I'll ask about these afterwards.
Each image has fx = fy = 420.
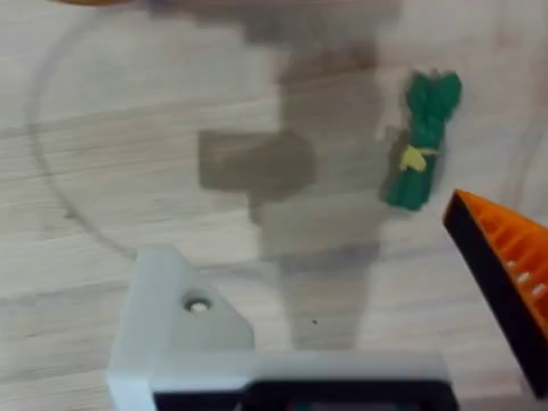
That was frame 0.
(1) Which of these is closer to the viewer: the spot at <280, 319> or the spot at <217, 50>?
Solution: spot at <217, 50>
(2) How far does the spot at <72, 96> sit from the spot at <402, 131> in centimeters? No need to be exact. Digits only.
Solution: 25
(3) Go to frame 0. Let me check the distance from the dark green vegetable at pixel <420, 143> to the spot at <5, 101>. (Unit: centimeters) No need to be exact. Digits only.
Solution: 32
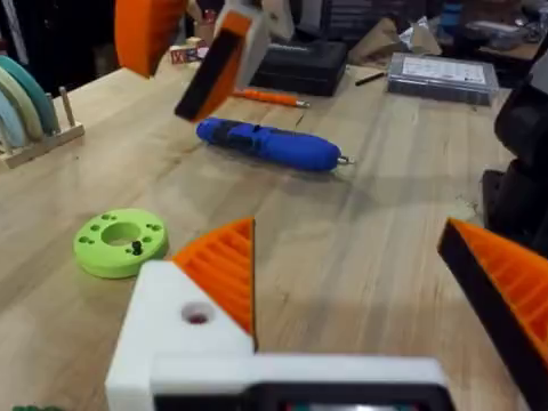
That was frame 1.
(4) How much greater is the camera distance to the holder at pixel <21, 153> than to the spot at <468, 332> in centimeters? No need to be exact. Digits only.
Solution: 17
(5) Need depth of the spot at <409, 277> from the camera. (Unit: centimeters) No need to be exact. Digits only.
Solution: 41
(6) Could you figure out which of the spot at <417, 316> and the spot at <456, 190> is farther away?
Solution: spot at <456, 190>
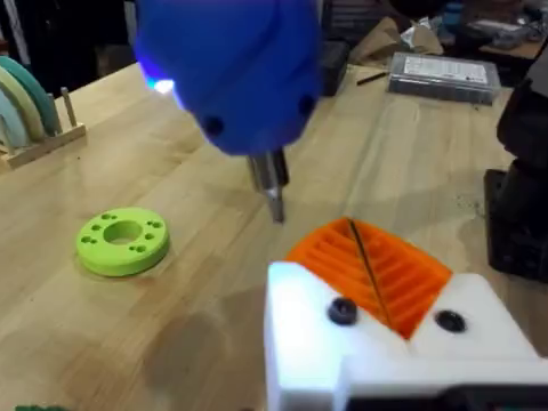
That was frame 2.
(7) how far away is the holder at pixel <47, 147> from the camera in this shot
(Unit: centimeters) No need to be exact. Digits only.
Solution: 56
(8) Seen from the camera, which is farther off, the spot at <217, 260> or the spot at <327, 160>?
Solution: spot at <327, 160>
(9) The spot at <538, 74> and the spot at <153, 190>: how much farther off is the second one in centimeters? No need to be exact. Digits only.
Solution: 12
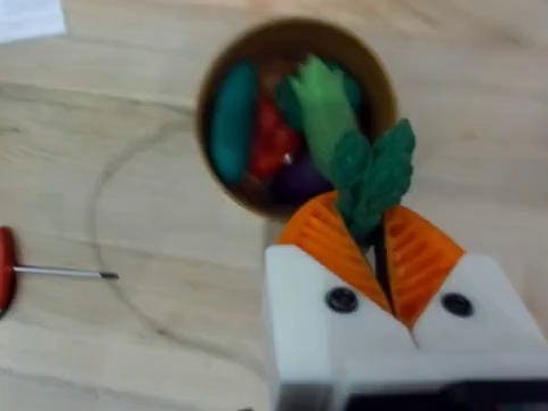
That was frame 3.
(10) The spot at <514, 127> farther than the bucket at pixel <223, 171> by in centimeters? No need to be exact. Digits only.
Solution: 9
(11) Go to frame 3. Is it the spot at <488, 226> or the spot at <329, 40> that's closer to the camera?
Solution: spot at <329, 40>
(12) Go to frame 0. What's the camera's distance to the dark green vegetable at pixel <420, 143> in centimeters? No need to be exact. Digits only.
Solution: 31
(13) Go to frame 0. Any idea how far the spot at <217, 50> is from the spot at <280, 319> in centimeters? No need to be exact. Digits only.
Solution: 22
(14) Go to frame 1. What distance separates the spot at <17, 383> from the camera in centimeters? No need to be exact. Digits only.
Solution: 29
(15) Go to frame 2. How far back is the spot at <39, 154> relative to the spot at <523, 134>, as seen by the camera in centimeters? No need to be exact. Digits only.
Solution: 16
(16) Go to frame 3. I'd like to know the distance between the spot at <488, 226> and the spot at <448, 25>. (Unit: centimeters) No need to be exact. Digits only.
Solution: 19
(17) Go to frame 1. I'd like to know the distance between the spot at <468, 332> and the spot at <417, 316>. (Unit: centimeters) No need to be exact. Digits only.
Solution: 4
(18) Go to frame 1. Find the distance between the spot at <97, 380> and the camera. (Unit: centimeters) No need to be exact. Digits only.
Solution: 30
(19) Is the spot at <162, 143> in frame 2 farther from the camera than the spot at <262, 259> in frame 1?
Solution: yes
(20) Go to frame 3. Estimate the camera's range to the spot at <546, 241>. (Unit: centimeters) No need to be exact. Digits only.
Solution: 39
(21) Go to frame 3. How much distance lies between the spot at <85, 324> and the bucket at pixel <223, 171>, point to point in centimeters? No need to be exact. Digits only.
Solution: 22
